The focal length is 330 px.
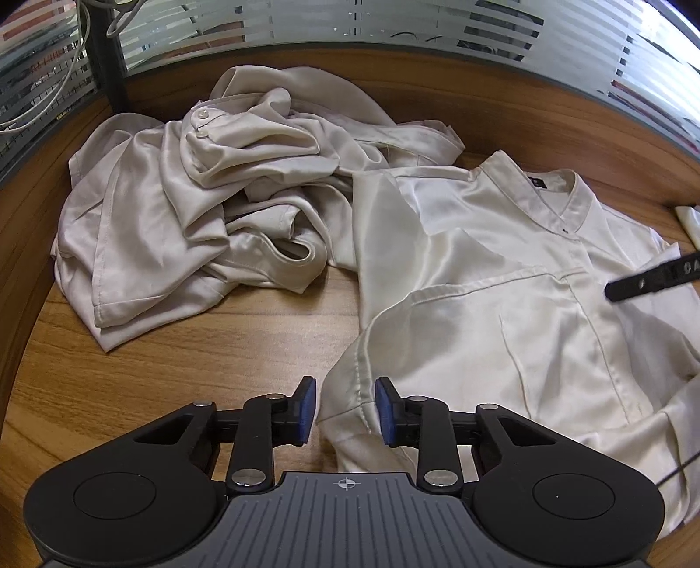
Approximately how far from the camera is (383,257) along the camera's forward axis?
0.795ft

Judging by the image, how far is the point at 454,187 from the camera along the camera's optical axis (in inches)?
12.74

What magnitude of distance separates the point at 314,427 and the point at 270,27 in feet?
1.351

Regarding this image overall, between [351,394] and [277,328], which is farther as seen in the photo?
[277,328]

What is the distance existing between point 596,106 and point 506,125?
15.4 cm

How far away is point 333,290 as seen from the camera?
0.259 meters

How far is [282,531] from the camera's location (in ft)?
0.147

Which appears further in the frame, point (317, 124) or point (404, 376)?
point (317, 124)

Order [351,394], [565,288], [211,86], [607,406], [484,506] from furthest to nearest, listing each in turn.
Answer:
1. [211,86]
2. [565,288]
3. [607,406]
4. [351,394]
5. [484,506]

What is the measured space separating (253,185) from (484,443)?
25.3cm

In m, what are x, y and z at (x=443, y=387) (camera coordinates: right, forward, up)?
(0.063, 0.204, -0.057)

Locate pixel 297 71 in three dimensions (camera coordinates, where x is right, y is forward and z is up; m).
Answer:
(-0.058, 0.304, 0.266)

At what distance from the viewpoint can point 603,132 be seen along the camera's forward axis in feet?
1.062

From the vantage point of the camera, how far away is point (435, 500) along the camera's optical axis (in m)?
0.052

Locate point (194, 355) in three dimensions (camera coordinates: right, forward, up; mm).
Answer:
(-115, 222, -40)

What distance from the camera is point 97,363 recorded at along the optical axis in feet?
0.693

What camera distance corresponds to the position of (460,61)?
294 mm

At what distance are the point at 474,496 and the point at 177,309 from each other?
247 millimetres

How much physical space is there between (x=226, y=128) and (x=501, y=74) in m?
0.328

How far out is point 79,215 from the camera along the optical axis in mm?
238

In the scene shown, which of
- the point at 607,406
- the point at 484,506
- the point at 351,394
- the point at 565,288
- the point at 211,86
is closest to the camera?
the point at 484,506

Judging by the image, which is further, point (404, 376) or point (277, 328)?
point (277, 328)

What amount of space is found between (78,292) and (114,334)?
0.213ft
